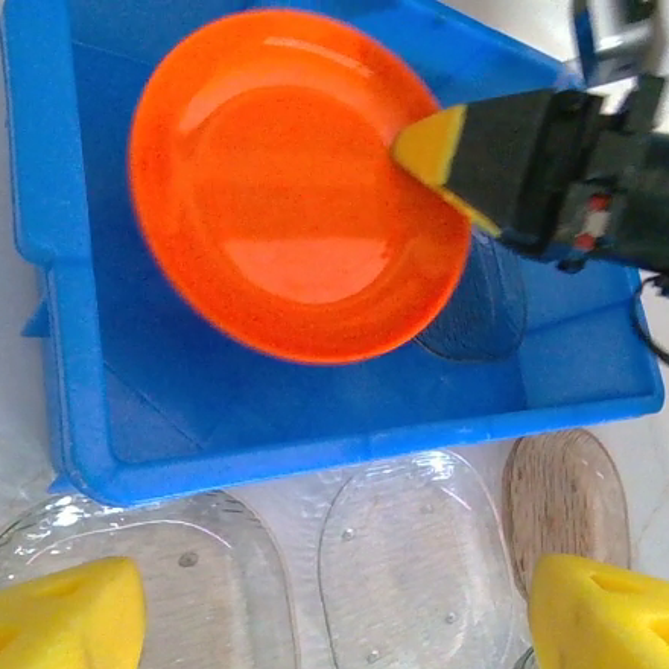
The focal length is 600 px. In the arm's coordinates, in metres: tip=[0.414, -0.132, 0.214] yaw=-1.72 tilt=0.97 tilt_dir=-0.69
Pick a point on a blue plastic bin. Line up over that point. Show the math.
Blue plastic bin: at (164, 409)
Going straight down, the gripper lands at: (52, 579)
Error right in the picture ≈ 0.038 m
Error up in the picture ≈ 0.075 m
Picture right, in the arm's axes = (cos(yaw), sin(yaw)) = (cos(-1.72), sin(-1.72)) = (-0.149, -0.989)
Picture up, in the arm's axes = (-sin(yaw), cos(yaw)) = (0.989, -0.149)
Move = error right × picture right + error up × picture up = 0.038 × (-0.149, -0.989) + 0.075 × (0.989, -0.149) = (0.069, -0.049) m
Target = tip + move = (0.414, -0.132) + (0.069, -0.049) = (0.483, -0.181) m
Length of the move = √(0.069² + (-0.049)²) = 0.085 m
Lined up before the move (within 0.02 m)? 0.085 ≥ 0.02, so no
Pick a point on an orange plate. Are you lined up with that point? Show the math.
Orange plate: at (283, 221)
Going straight down, the gripper lands at: (52, 579)
Error right in the picture ≈ 0.057 m
Error up in the picture ≈ 0.146 m
Picture right, in the arm's axes = (cos(yaw), sin(yaw)) = (cos(-1.72), sin(-1.72)) = (-0.149, -0.989)
Picture up, in the arm's axes = (-sin(yaw), cos(yaw)) = (0.989, -0.149)
Move = error right × picture right + error up × picture up = 0.057 × (-0.149, -0.989) + 0.146 × (0.989, -0.149) = (0.136, -0.078) m
Target = tip + move = (0.414, -0.132) + (0.136, -0.078) = (0.550, -0.210) m
Length of the move = √(0.136² + (-0.078)²) = 0.157 m
Lined up (within 0.02 m)? 0.157 ≥ 0.02, so no
